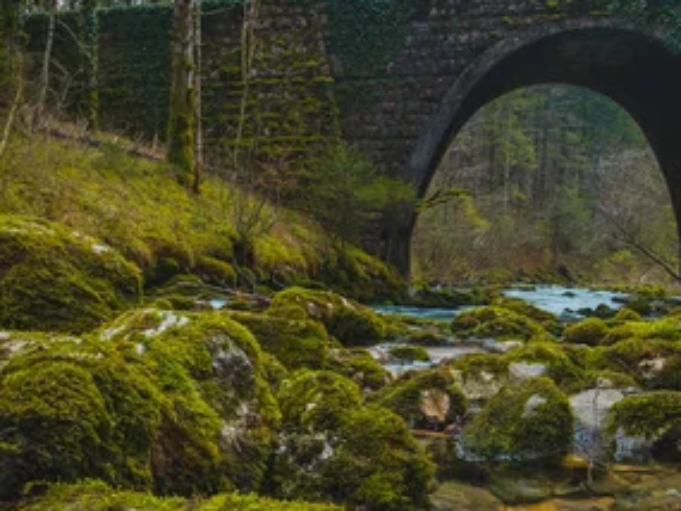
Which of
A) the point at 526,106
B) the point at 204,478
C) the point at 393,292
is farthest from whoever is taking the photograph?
the point at 526,106

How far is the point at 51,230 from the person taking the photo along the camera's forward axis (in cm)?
451

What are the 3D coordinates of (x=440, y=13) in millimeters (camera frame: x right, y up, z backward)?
(2074, 5244, -16331)

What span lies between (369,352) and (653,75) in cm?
1444

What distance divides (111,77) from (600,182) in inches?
1014

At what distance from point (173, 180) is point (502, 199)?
21892 mm

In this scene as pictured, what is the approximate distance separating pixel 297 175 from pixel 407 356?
9.73 m

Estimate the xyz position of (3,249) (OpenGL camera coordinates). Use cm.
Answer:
(-199, 4, -400)

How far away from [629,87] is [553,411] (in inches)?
679

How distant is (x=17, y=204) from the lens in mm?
9142

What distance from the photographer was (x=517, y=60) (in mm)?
16975

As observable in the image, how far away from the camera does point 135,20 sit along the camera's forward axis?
17.3 m

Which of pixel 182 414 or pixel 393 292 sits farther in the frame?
pixel 393 292

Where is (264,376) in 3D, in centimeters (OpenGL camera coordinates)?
(-39, -60, -352)

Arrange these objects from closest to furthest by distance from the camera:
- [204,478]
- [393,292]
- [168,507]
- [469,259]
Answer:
[168,507] < [204,478] < [393,292] < [469,259]

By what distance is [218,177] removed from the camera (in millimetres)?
14694

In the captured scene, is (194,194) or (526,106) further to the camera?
(526,106)

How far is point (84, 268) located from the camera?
448 centimetres

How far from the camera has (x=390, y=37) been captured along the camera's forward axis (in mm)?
16612

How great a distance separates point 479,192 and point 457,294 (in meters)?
17.0

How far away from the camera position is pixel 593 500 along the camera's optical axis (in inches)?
132

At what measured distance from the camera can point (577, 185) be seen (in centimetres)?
3474

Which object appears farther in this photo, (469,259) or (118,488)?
(469,259)
